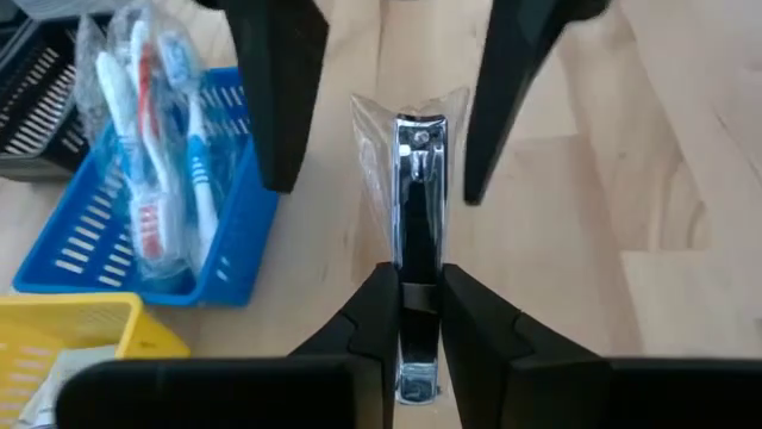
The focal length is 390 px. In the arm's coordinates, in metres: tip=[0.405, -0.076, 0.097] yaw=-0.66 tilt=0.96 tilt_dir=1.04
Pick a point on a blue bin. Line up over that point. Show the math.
Blue bin: at (80, 261)
Spot straight below the gripper: (419, 285)
Error right in the picture ≈ -0.199 m
Error up in the picture ≈ 0.058 m
Picture right, in the arm's axes = (cos(yaw), sin(yaw)) = (cos(-0.66), sin(-0.66)) = (0.790, -0.613)
Picture up, in the arm's axes = (-sin(yaw), cos(yaw)) = (0.613, 0.790)
Move = error right × picture right + error up × picture up = -0.199 × (0.790, -0.613) + 0.058 × (0.613, 0.790) = (-0.122, 0.168) m
Goal = tip + move = (0.405, -0.076) + (-0.122, 0.168) = (0.283, 0.092) m
Length of the move = √((-0.122)² + 0.168²) = 0.208 m
Already lined up (within 0.02 m)? 0.208 ≥ 0.02, so no
